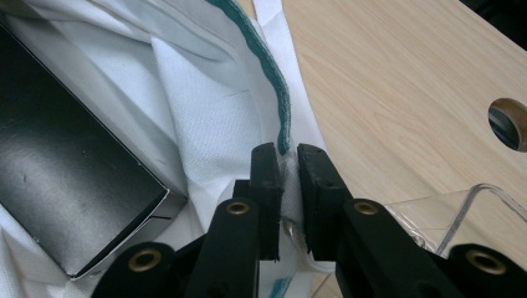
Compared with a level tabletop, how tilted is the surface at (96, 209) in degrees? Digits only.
3
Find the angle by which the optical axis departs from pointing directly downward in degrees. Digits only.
20
